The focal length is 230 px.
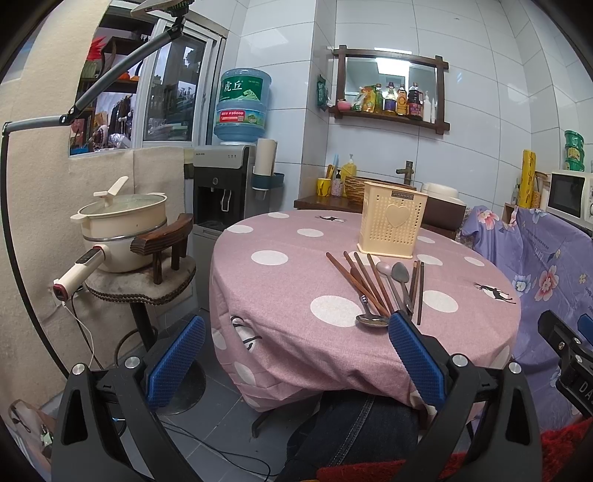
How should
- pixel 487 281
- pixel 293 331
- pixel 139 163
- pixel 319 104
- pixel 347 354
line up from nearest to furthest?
pixel 347 354 < pixel 293 331 < pixel 487 281 < pixel 139 163 < pixel 319 104

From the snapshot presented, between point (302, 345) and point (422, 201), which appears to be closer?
point (302, 345)

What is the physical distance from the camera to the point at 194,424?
63.4 centimetres

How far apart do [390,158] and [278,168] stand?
2.340ft

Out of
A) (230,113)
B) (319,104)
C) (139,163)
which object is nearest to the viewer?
(139,163)

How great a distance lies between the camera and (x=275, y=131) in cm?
110.0

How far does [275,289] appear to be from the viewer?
13.03 inches

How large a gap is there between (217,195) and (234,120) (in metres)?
0.376

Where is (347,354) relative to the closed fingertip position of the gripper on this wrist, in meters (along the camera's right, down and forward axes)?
(0.053, 0.076, 0.086)

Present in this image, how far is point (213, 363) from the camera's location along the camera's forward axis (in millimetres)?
970

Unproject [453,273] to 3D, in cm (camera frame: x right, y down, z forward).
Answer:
(35.6, 5.7, 42.7)

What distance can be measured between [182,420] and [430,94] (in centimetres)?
216.5

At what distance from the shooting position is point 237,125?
3.023 ft

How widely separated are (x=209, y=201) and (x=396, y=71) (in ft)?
4.697

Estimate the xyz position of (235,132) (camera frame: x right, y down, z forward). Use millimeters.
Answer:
(-293, -549, 952)

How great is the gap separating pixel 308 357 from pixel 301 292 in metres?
0.111

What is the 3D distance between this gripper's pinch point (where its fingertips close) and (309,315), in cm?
15.5

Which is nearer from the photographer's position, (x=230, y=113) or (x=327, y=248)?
(x=327, y=248)

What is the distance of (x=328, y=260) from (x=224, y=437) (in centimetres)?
79.6

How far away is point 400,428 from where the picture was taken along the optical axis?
7.72 inches

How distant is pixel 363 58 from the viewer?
42.75 inches

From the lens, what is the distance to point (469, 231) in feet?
2.562

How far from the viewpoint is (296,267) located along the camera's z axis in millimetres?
405

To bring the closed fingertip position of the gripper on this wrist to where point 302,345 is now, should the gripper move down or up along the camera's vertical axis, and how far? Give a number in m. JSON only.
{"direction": "down", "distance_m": 0.072}

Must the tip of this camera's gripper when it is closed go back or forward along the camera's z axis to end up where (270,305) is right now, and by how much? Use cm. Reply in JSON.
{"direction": "forward", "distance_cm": 16.0}

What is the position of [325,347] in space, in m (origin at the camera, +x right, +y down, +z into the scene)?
(0.031, 0.105, 0.225)

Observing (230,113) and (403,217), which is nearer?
(403,217)
